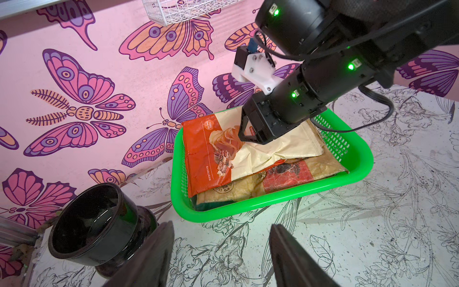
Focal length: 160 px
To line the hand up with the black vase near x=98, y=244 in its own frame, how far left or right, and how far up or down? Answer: 14.7 cm left / 10.1 cm down
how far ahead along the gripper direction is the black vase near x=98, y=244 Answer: 5.6 cm
